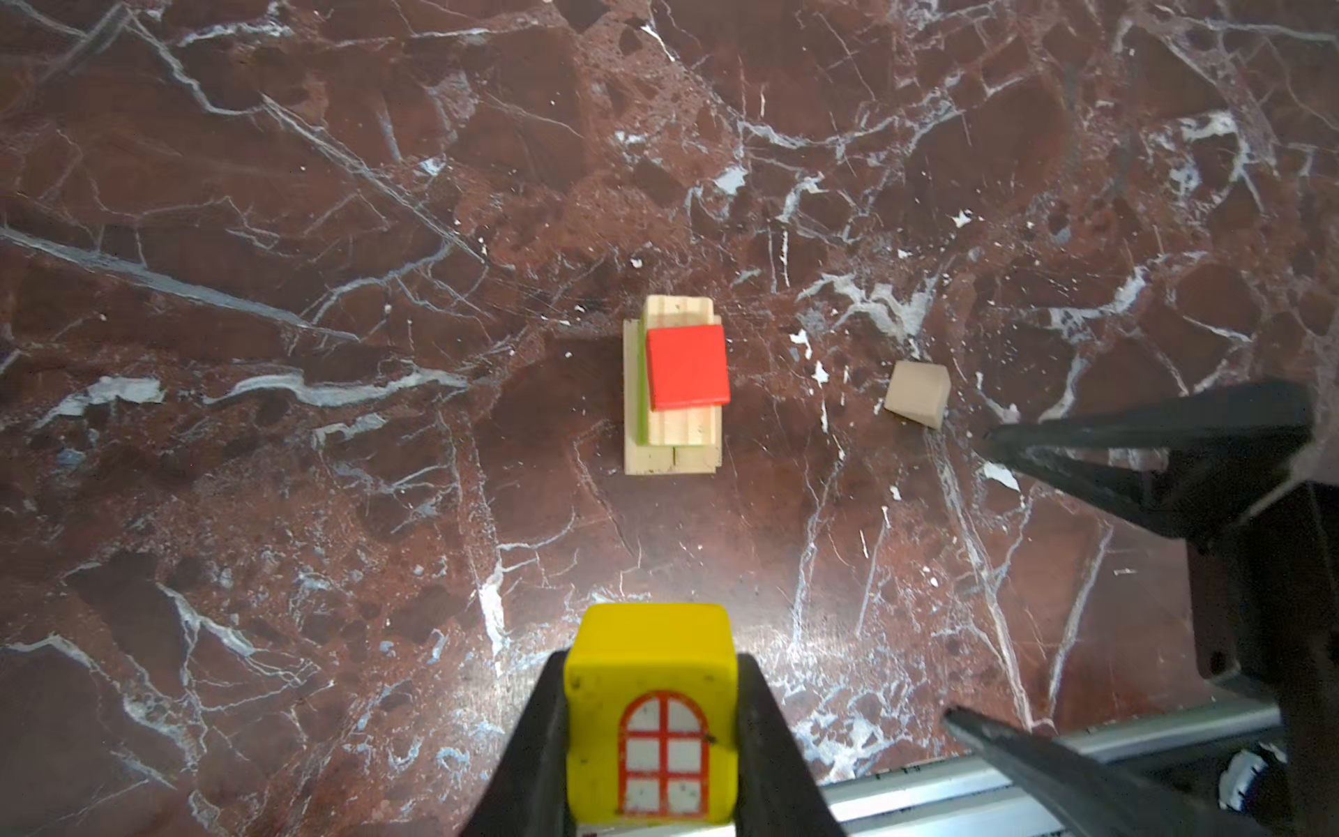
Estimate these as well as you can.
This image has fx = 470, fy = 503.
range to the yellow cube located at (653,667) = 7.8 centimetres.
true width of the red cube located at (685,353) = 3.1 centimetres.
